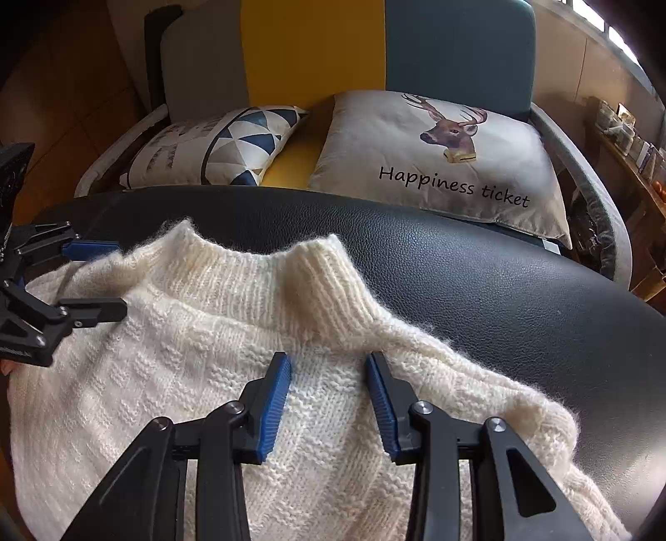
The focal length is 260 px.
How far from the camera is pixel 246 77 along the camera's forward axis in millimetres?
492

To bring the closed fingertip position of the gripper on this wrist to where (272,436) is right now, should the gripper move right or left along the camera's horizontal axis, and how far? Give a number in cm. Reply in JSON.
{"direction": "left", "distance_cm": 2.0}

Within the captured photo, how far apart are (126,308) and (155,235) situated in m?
0.096

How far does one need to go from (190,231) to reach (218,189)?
9.8 cm

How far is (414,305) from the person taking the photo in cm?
14.2

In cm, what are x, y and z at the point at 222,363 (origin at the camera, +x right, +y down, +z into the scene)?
(-5.3, 3.7, 11.8)

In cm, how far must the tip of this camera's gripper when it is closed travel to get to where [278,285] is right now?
4.7

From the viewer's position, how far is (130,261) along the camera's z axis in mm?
141

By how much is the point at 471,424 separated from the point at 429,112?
0.496m

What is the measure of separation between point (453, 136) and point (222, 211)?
397 millimetres

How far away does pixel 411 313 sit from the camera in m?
0.140

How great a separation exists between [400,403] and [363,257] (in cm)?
10.1

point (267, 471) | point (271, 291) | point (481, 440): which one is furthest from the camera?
point (271, 291)

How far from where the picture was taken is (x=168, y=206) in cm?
22.1

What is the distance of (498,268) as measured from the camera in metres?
0.149

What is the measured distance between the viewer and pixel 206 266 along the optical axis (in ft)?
0.466

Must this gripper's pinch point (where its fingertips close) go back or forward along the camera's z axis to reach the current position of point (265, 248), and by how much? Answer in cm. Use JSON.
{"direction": "forward", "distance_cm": 4.6}

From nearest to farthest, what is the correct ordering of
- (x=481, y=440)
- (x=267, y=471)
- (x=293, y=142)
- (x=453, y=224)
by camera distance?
(x=481, y=440), (x=267, y=471), (x=453, y=224), (x=293, y=142)

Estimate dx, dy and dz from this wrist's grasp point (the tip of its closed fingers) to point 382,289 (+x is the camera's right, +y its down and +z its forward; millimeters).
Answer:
(31, -37, 20)

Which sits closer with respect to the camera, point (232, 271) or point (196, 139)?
point (232, 271)

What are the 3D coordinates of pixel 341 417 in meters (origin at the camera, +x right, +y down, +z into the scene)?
(0.006, 0.057, 0.105)

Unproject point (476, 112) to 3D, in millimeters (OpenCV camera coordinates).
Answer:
(304, -361, 359)

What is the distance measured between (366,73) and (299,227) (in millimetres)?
537

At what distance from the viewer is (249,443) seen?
0.064 meters

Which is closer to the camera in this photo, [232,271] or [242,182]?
[232,271]

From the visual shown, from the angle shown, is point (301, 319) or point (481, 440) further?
point (301, 319)

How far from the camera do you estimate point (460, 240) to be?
0.536 feet
